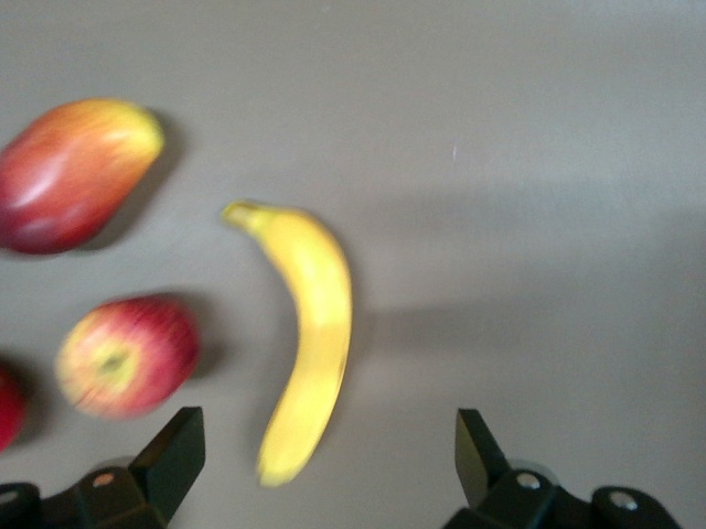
Does the gap between the lens and the point at (266, 374) exceed 48cm?
Answer:
no
How far does the banana seen at (311, 331) sit from the streaked red apple seen at (128, 356)? Use a full sentence.
Answer:
Measured point to point, the streaked red apple seen at (128, 356) and the banana seen at (311, 331) are 10.5cm apart.
Calculate the distance from the point at (595, 228) to the oval red-yellow mango seen at (72, 171). Use a full sentence.
Answer:
As the crow flies, the point at (595, 228) to the oval red-yellow mango seen at (72, 171) is 33.8cm.
Which is the more distant of the point at (629, 416) and the streaked red apple seen at (128, 356)? Use a full sentence.
Answer:
In terms of distance to the camera, between the point at (629, 416) and the streaked red apple seen at (128, 356) the larger belongs to the point at (629, 416).
how far away is the point at (349, 316) from the camera in this shot
Use a full sentence.
Answer:
Looking through the camera, the point at (349, 316) is about 27.5cm away.
